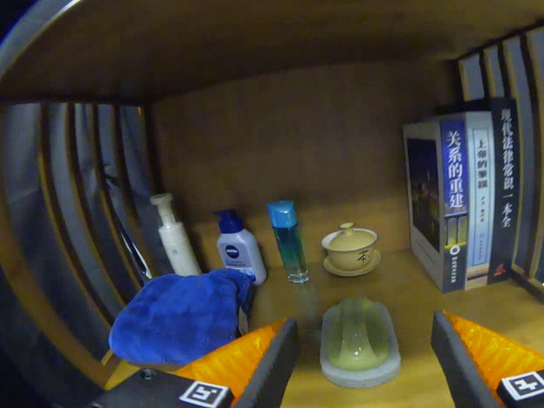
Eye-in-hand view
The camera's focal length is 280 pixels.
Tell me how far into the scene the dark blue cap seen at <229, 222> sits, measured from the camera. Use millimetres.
~427 mm
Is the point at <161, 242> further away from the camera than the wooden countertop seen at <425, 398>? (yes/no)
yes
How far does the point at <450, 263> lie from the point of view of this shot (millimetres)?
~284 mm
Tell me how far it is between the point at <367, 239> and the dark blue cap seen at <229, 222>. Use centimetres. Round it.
~21 cm
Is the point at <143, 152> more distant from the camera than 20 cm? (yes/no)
yes
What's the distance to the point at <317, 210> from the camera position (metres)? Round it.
~0.47 m
